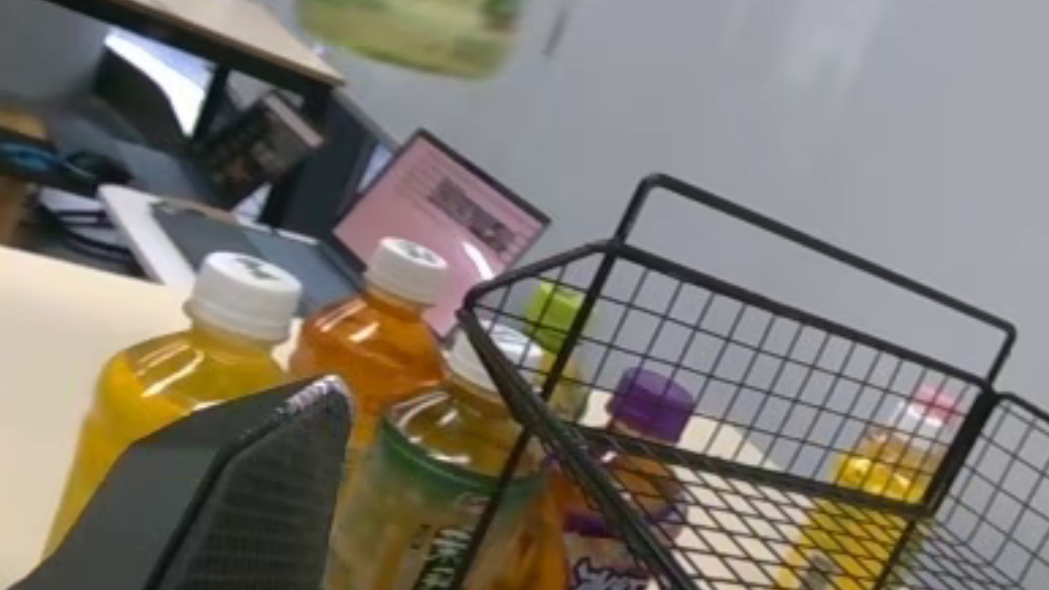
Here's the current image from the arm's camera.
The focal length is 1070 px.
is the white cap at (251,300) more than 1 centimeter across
yes
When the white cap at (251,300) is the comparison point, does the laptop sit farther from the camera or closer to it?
farther
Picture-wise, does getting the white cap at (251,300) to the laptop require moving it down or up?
up
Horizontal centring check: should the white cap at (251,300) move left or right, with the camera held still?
right
